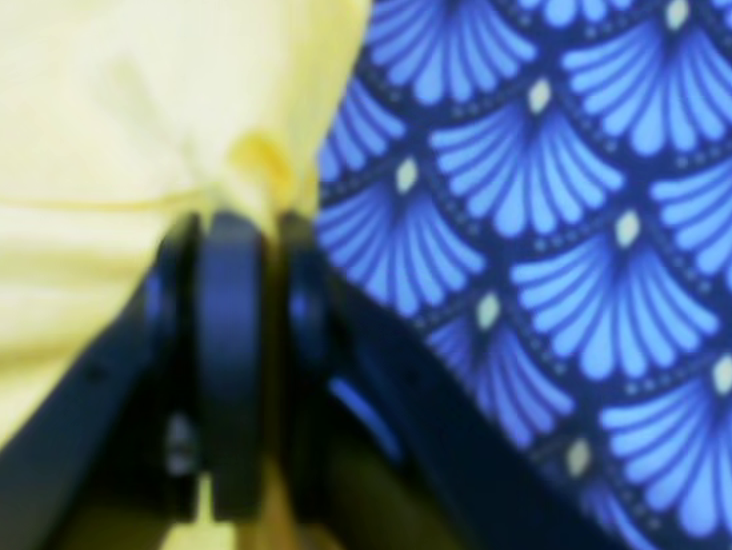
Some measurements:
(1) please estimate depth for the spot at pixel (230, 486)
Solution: Roughly 9.5 centimetres
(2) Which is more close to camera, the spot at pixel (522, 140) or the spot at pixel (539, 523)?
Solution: The spot at pixel (539, 523)
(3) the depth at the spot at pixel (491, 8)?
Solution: Roughly 14.4 centimetres
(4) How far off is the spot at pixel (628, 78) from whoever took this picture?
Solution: Roughly 13.9 centimetres
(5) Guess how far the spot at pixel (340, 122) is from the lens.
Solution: Roughly 13.7 centimetres
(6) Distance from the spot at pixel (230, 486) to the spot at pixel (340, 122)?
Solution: Roughly 7.1 centimetres
